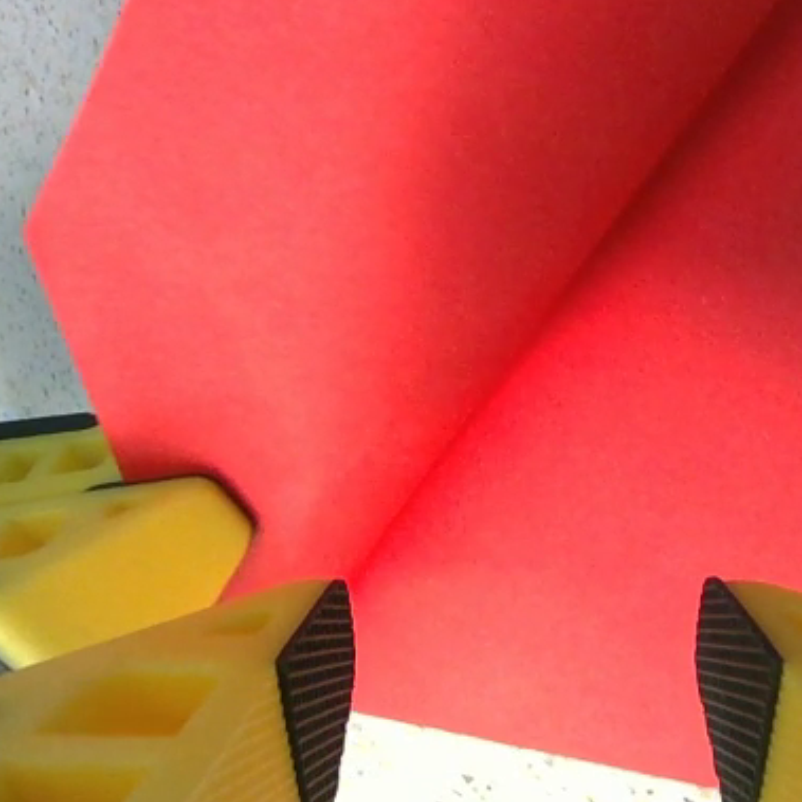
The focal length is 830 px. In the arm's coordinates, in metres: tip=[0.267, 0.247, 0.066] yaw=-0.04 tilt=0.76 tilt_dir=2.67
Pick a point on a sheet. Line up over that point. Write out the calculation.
Sheet: at (470, 178)
Where the gripper would land: (747, 480)
Error right in the image: about -0.023 m
Error up in the image: about 0.049 m
Image right, in the arm's axes = (cos(yaw), sin(yaw)) = (cos(-0.04), sin(-0.04)) = (0.999, -0.040)
Image up, in the arm's axes = (-sin(yaw), cos(yaw)) = (0.040, 0.999)
Move = error right * image right + error up * image up = -0.023 * (0.999, -0.040) + 0.049 * (0.040, 0.999) = (-0.021, 0.050) m
Target = tip + move = (0.267, 0.247) + (-0.021, 0.050) = (0.246, 0.297) m
Length of the move = sqrt((-0.021)^2 + 0.050^2) = 0.054 m
Already lined up (within 0.02 m)? 0.054 >= 0.02, so no
